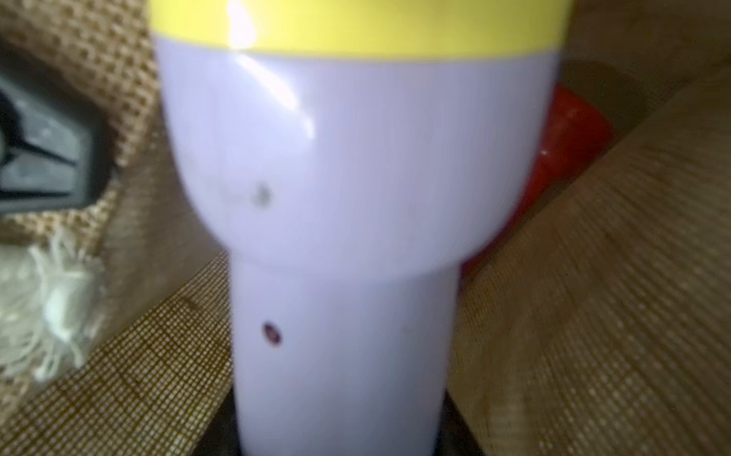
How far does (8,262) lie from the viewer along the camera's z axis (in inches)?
2.46

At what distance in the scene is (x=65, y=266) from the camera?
2.66 inches

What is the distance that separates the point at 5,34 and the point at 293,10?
0.152ft

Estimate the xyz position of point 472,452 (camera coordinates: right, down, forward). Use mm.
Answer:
(18, 36, 77)

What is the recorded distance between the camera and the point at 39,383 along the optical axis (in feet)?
0.236

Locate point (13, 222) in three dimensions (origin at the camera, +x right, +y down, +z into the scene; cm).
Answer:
(-5.8, -0.1, 6.1)

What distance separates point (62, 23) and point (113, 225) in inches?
1.31

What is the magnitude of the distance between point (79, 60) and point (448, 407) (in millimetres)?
88

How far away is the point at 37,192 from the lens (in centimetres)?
5.9

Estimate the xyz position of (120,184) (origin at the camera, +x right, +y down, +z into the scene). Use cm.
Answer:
(-4.4, -0.7, 6.7)

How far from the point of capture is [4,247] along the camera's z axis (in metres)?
0.062

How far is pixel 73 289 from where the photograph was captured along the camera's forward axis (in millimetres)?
69

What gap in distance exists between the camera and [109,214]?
0.228ft

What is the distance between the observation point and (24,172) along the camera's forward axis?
0.058 m

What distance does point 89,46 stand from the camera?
56mm
